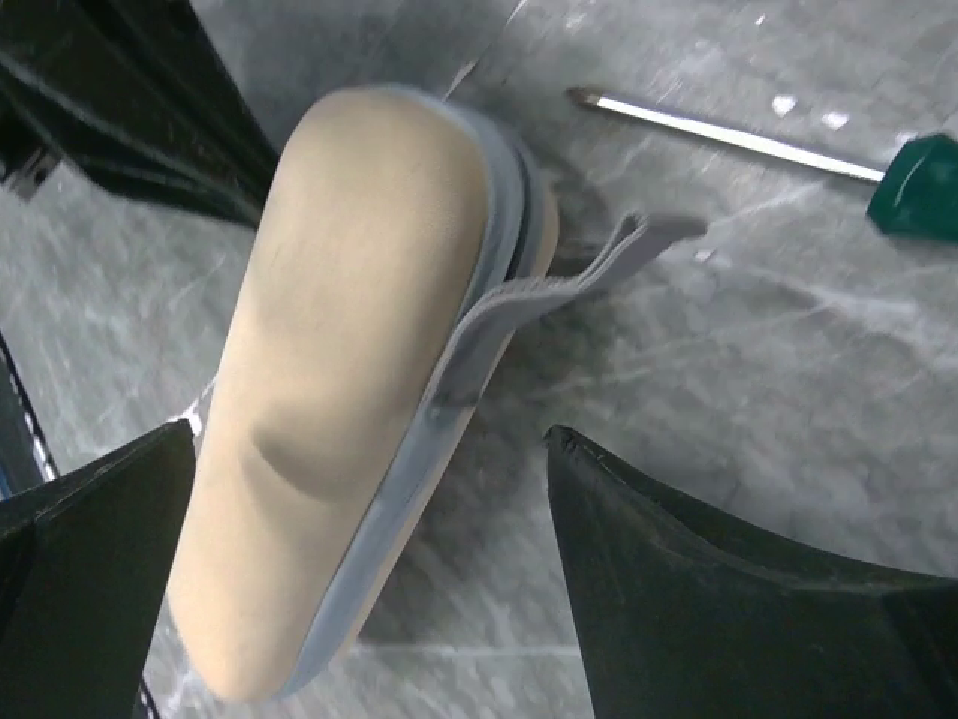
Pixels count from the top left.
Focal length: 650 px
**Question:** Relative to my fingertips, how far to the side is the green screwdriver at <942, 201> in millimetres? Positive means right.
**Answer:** 103

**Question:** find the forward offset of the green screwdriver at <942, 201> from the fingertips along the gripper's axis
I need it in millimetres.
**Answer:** 13

